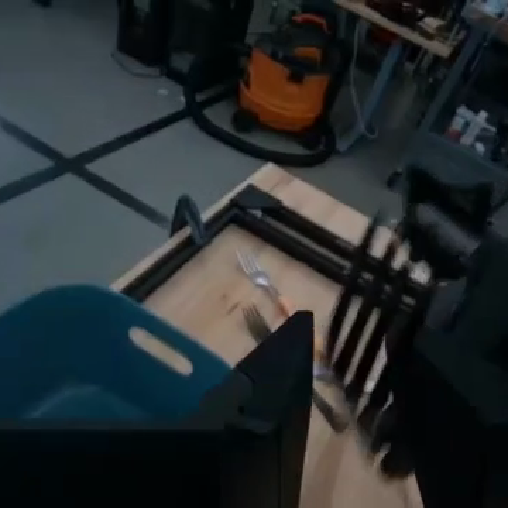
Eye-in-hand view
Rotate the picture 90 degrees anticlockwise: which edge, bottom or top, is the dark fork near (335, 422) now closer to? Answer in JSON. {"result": "top"}
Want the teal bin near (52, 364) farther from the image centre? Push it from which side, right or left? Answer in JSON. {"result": "right"}
